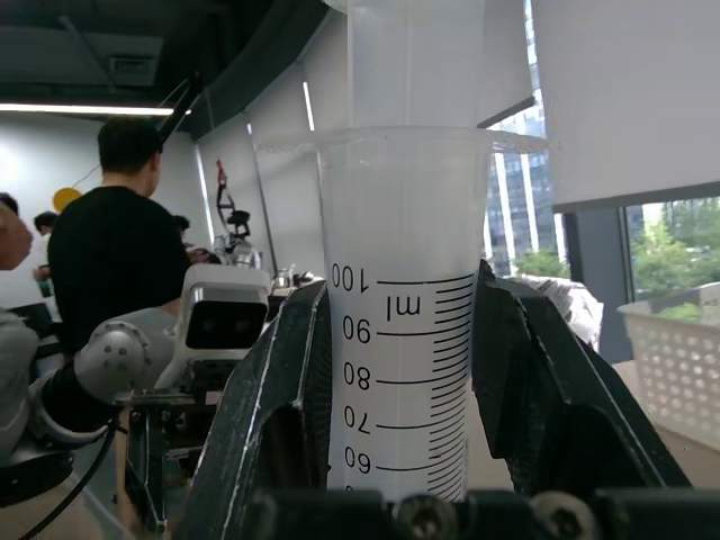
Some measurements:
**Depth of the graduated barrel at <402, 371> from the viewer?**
8.9 centimeters

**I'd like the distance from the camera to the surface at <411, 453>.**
9.4 centimeters

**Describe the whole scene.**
A black gripper holds a translucent tube with printed markings in an indoor workspace. A white robot arm and several people are on the left, including someone in black facing away. On the right are large windows with pale blinds and a white basket.

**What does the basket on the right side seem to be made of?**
It seems to be made of white plastic.

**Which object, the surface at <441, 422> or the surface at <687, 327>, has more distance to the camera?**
the surface at <687, 327>

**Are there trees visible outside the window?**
Yes, green trees are visible.

